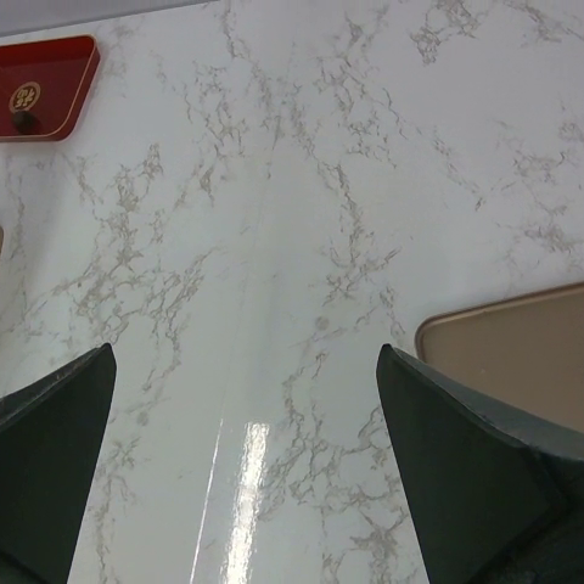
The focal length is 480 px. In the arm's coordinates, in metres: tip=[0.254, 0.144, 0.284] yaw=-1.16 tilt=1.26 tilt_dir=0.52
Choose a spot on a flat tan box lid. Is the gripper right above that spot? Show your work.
Flat tan box lid: at (544, 354)
Going straight down, the gripper lands at: (359, 434)
Offset right in the picture ~ 0.145 m
Offset up in the picture ~ 0.052 m
Picture right, in the arm's axes = (cos(yaw), sin(yaw)) = (cos(-1.16), sin(-1.16)) = (0.399, -0.917)
Picture up, in the arm's axes = (-sin(yaw), cos(yaw)) = (0.917, 0.399)
Move = offset right * picture right + offset up * picture up = 0.145 * (0.399, -0.917) + 0.052 * (0.917, 0.399) = (0.106, -0.112) m
New position = tip + move = (0.254, 0.144) + (0.106, -0.112) = (0.360, 0.032) m
Distance to move = sqrt(0.106**2 + (-0.112)**2) = 0.154 m
Lined up (within 0.02 m)? 0.154 >= 0.02, so no
